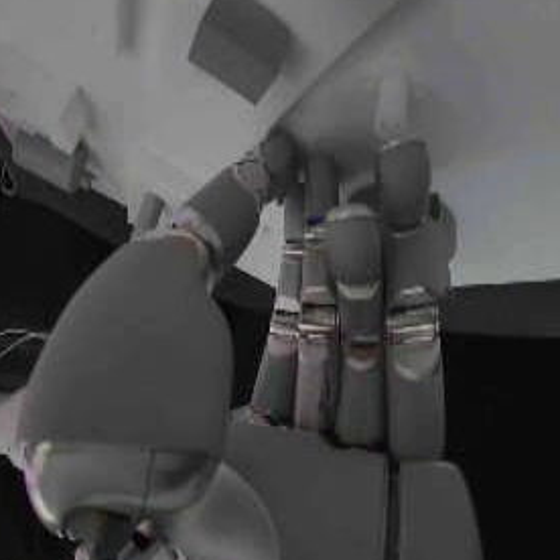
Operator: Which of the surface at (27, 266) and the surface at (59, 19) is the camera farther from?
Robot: surface at (27, 266)
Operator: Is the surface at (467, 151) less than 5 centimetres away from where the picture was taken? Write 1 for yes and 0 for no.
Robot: 0
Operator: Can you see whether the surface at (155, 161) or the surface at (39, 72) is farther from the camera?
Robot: surface at (155, 161)
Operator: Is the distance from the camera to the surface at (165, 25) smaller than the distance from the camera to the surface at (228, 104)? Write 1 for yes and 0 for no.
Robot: 1
